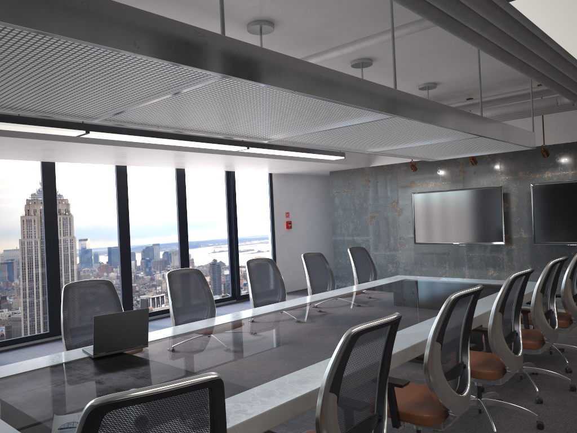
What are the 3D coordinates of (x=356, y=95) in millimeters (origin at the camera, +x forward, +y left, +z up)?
(3226, -442, 780)

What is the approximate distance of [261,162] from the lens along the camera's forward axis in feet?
27.4

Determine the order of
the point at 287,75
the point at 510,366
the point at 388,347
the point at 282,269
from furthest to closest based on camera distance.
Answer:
the point at 282,269
the point at 510,366
the point at 287,75
the point at 388,347

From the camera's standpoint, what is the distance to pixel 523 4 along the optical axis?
83.3 inches

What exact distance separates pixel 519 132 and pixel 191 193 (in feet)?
18.4

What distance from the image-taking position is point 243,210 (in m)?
9.94

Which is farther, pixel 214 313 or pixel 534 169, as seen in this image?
pixel 534 169

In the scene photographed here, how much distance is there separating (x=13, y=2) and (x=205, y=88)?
1.11 metres

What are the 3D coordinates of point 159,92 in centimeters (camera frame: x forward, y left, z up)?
(273, 71, 68)

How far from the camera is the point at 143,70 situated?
2335mm

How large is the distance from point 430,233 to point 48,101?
7.33 m

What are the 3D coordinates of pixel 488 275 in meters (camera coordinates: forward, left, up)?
(8.41, -3.36, -1.00)

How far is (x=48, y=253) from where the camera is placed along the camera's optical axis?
7.17 metres

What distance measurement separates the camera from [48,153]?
20.3 feet

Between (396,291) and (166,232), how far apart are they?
15.3ft

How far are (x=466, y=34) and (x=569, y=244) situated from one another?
525 centimetres

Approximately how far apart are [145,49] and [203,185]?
23.9 ft

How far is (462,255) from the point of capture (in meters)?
8.70

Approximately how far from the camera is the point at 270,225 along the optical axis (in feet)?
34.4

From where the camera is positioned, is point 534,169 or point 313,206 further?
point 313,206

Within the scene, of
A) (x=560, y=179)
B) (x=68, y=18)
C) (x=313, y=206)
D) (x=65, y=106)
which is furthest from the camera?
(x=313, y=206)

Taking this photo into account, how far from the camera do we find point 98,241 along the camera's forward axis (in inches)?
305

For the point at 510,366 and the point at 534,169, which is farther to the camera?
the point at 534,169
